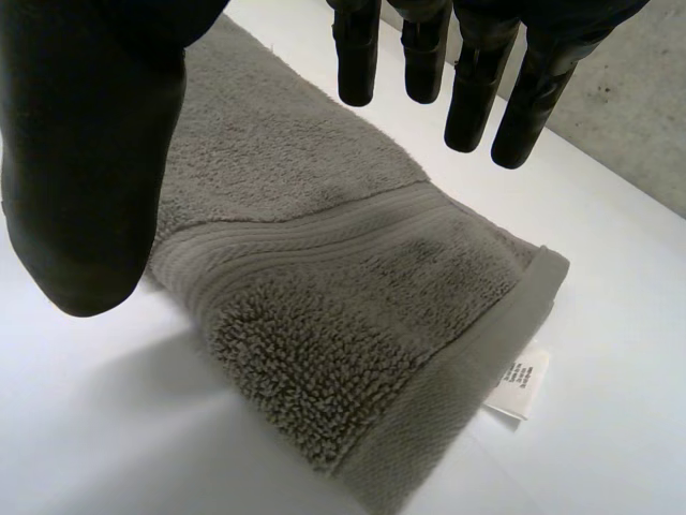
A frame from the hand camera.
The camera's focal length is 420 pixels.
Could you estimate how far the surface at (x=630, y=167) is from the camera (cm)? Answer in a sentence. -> The range from the camera to the surface at (x=630, y=167) is 55.4 centimetres.
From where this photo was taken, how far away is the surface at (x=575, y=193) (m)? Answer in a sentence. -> The range from the camera to the surface at (x=575, y=193) is 0.449 metres.
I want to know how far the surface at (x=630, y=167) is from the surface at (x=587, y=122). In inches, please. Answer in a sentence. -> The distance separating the surface at (x=630, y=167) and the surface at (x=587, y=122) is roughly 3.2 inches.
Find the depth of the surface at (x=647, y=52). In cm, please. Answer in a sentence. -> The range from the camera to the surface at (x=647, y=52) is 51.3 centimetres.
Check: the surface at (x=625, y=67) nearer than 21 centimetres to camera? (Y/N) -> N.
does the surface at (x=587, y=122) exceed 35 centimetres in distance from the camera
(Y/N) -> Y.
